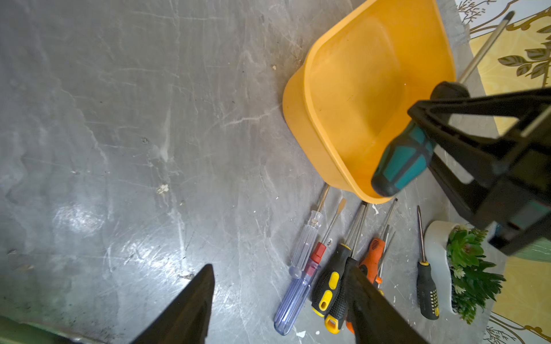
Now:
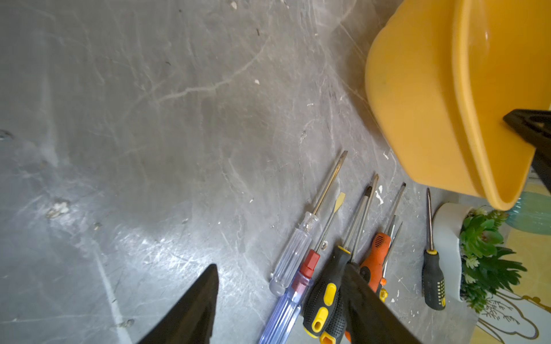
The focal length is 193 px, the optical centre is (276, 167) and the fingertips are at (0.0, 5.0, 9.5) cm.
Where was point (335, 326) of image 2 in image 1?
[337, 309]
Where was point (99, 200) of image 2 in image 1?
[185, 186]
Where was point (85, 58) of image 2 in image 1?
[190, 98]
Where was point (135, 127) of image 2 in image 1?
[211, 141]
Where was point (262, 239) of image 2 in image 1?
[283, 228]
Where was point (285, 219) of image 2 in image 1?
[300, 215]
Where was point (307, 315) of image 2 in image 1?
[316, 297]
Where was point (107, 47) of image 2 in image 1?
[202, 92]
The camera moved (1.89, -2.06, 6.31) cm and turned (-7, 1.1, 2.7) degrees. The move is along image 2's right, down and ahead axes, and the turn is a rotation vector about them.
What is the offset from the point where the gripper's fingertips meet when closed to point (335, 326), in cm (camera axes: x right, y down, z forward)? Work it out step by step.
Same point in image 1: (337, 309)
Lens distortion: small
Without the rotation = (337, 309) rotated by (7, -1.1, -2.7) degrees = (334, 272)
Shift in y = 272 - 326 = -54 px
Pixels from centre = 272 - 167 = 105 px
Depth = (focal length × move down - pixels from centre × move ahead) / shift = (193 × (-2.06) - 105 × 6.31) / (-54) = (-397.58 - 662.55) / (-54) = -1060.13 / (-54) = 19.6 cm
Right of the camera ≈ 5.9 cm
Down from the camera ≈ 15.2 cm
From the fingertips = (right, down, depth) - fingertips = (5.9, 15.2, 19.6) - (0.0, 5.0, 9.5) = (5.9, 10.2, 10.1) cm
Between the fingers? no
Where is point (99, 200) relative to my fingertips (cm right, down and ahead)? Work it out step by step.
Same point in image 1: (185, 186)
Lens distortion: small
Without the rotation = (185, 186) rotated by (7, -1.1, -2.7) degrees = (181, 167)
Shift in x = 181 - 99 = 82 px
Pixels from centre = 181 - 276 = -95 px
Depth = (focal length × move right - pixels from centre × move ahead) / shift = (193 × 1.89 - (-95) × 6.31) / 82 = (364.77 - (-599.45)) / 82 = 964.22 / 82 = 11.8 cm
Right of the camera = (x - centre x) × depth / focal length = (99 - 276) × 11.8 / 193 = -10.8 cm
Down from the camera = (y - centre y) × depth / focal length = (200 - 167) × 11.8 / 193 = 2.0 cm
From the fingertips = (right, down, depth) - fingertips = (-10.8, 2.0, 11.8) - (0.0, 5.0, 9.5) = (-10.8, -3.0, 2.3) cm
Between the fingers? no
